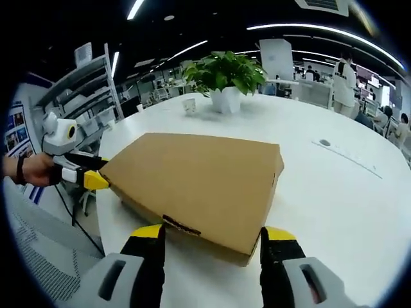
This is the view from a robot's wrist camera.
**Question:** Need to know how much deeper point (317, 95) is than the potted plant seen at (225, 80).
**Answer:** About 26.7 inches further away.

**Question:** what depth is the small white cup seen at (189, 105) at
**Answer:** It's 25.0 inches away.

**Question:** What's the z-distance of point (290, 75) from the camera?
**Answer:** Its depth is about 144.2 inches.

**Question:** Which is nearest the camera out of point (151, 209) and point (153, 63)?
**Answer:** That's point (151, 209).

**Question:** Of point (281, 247) and point (109, 232), which has the smaller depth?
**Answer:** The closer one is point (281, 247).

**Question:** Give me the range from the camera to point (185, 185).
**Answer:** Roughly 5.3 inches.

**Question:** How much is the distance from the potted plant seen at (225, 80) to point (185, 185)?
**Answer:** That's roughly 17.8 inches.

**Question:** Distance of the small white cup seen at (189, 105) relative to point (109, 232)?
**Answer:** Looks like 25.0 inches.

